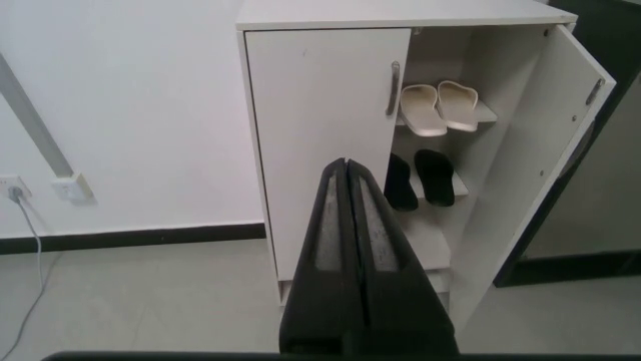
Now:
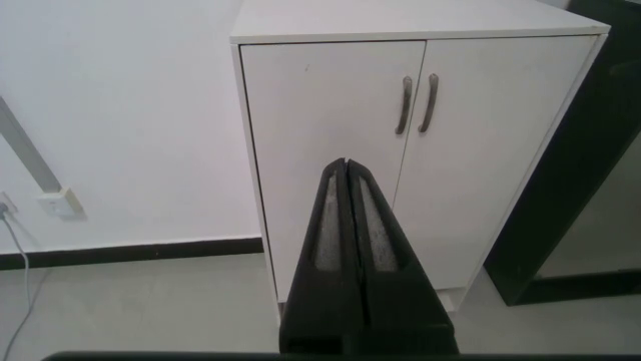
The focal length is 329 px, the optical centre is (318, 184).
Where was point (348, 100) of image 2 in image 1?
[342, 83]
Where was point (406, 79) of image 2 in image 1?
[394, 64]
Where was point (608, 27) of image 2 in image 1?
[575, 17]
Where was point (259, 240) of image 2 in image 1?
[262, 225]
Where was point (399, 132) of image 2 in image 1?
[388, 114]
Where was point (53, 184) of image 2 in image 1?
[66, 169]
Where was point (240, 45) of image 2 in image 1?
[245, 32]
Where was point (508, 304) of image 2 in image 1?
[496, 285]
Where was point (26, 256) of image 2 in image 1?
[39, 239]
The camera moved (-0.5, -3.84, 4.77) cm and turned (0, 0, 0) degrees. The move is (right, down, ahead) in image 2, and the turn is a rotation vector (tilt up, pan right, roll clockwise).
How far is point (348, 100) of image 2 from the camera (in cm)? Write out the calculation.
Match in image 1: (342, 83)
Lens distortion: small
Without the rotation = (342, 83) rotated by (0, 0, 0) degrees = (342, 83)
Shift in y = 83 - 100 = -17 px
Pixels from centre = 83 - 184 = -101 px
Depth = (focal length * move down - pixels from centre * move ahead) / shift = (329 * (-3.84) - (-101) * 4.77) / (-17) = (-1263.36 - (-481.77)) / (-17) = -781.59 / (-17) = 46.0 cm
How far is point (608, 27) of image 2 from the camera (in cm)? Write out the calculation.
Match in image 1: (575, 17)
Lens distortion: small
Without the rotation = (575, 17) rotated by (0, 0, 0) degrees = (575, 17)
Shift in x = 575 - 608 = -33 px
Pixels from centre = 575 - 318 = 257 px
Depth = (focal length * move right - pixels from centre * move ahead) / shift = (329 * (-0.5) - 257 * 4.77) / (-33) = (-164.5 - 1225.89) / (-33) = -1390.39 / (-33) = 42.1 cm
